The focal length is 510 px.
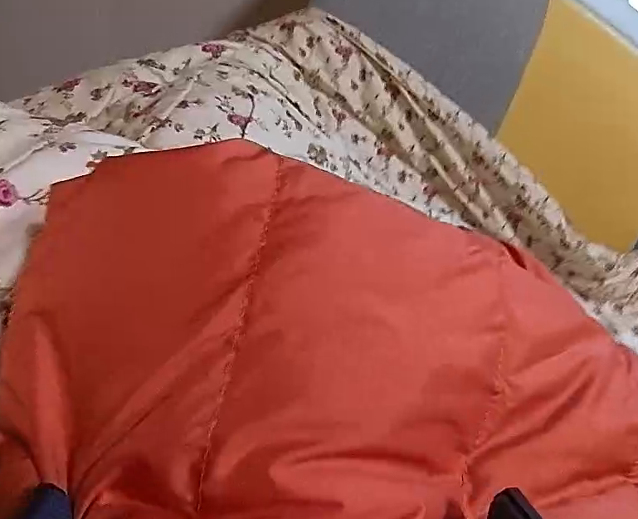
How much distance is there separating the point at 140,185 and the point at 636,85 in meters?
1.017

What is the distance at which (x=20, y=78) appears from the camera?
1.248 m

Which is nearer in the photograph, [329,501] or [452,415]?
[329,501]

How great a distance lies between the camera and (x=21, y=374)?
0.379 feet

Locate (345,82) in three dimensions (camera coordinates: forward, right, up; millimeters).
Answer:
(794, 45, 288)

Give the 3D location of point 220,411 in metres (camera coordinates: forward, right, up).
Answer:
(0.100, -0.020, -0.031)

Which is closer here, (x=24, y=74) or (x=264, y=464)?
(x=264, y=464)

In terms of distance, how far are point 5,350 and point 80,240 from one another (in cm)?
3.9

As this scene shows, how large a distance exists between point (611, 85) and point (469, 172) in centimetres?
36.3

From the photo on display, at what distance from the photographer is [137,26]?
1.155m

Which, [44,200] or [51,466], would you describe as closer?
[51,466]

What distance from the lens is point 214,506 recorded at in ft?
0.293

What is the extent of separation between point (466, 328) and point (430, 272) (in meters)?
0.017

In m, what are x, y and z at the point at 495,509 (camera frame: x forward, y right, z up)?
(0.095, 0.039, -0.051)

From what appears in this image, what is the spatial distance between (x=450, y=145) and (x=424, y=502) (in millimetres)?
777

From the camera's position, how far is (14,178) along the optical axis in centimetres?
20.3

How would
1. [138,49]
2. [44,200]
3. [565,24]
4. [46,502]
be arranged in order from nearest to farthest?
[46,502] < [44,200] < [565,24] < [138,49]

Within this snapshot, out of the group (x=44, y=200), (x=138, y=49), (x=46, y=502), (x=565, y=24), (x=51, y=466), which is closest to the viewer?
(x=46, y=502)

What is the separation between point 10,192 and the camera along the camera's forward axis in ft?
0.642

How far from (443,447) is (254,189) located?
0.079m

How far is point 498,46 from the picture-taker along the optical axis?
80.2 centimetres

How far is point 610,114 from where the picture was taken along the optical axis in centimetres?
82.9

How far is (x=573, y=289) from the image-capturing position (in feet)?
2.797
